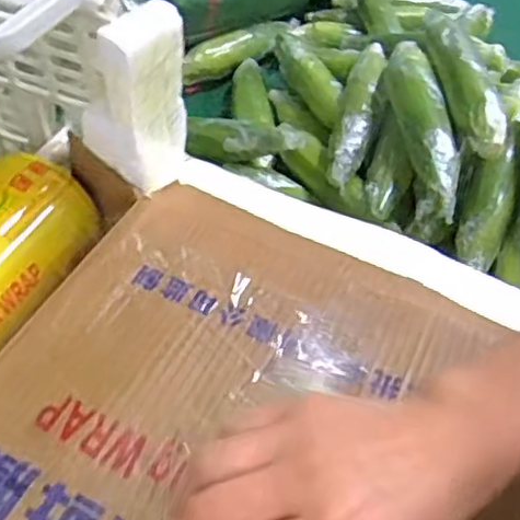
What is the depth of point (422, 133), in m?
0.738
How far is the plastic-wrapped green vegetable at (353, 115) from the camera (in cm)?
86.2
